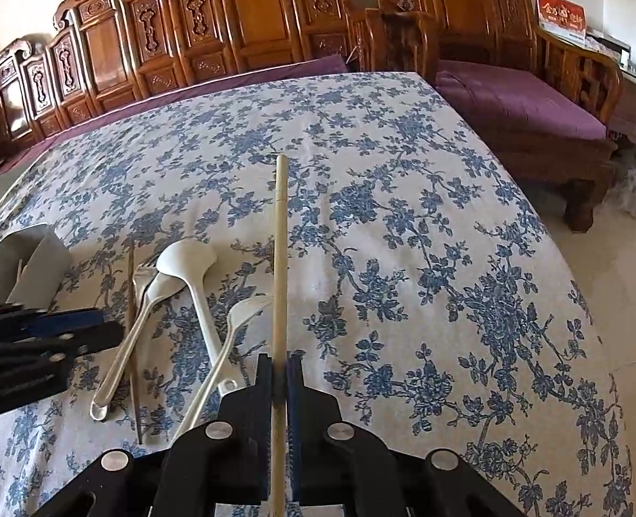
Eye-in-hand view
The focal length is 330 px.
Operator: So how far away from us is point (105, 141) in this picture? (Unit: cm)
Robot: 57.9 cm.
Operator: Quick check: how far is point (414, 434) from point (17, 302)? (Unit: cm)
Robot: 36.1 cm.
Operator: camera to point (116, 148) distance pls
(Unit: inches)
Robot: 21.0 in.
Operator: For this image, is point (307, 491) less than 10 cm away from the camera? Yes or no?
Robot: Yes.
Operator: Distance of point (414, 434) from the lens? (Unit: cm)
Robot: 17.6 cm.
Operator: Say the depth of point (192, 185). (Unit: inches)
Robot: 15.2 in.
